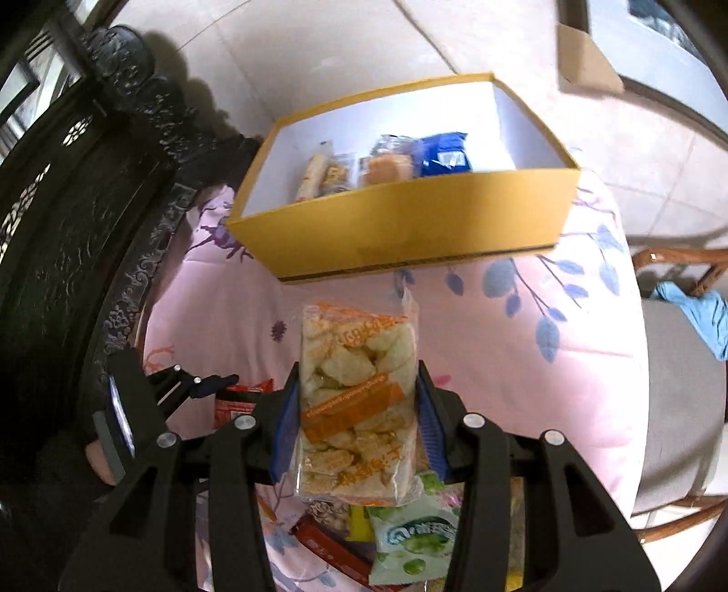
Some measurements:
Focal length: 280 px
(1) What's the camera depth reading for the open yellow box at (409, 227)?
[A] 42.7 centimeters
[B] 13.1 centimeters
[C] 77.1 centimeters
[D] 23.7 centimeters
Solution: [D]
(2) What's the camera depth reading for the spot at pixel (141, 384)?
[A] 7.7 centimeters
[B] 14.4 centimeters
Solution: [B]
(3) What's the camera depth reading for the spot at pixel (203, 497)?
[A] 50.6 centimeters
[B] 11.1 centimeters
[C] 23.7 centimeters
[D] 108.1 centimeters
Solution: [C]
